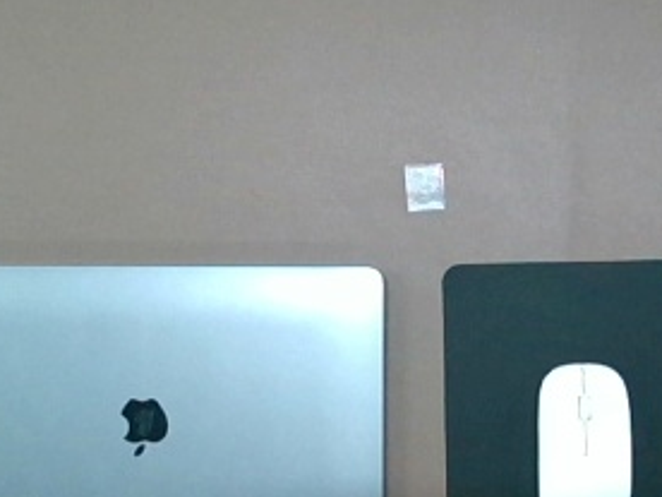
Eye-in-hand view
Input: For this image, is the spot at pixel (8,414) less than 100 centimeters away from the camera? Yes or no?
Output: Yes.
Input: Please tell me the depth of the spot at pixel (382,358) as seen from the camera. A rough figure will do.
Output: 59 centimeters.
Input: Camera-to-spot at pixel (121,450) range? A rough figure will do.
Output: 61 centimeters.
